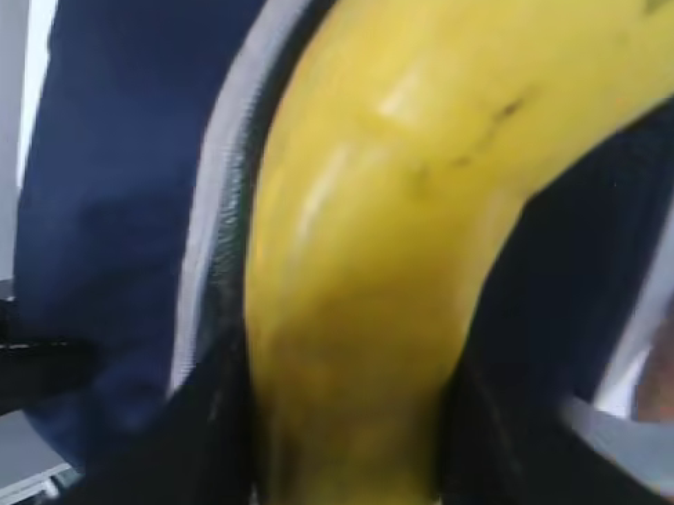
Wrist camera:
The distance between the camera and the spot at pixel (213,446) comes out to 81 millimetres.
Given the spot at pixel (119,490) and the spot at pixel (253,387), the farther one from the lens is the spot at pixel (253,387).
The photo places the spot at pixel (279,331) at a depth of 89 millimetres.
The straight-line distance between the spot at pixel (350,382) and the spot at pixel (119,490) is 30 millimetres.
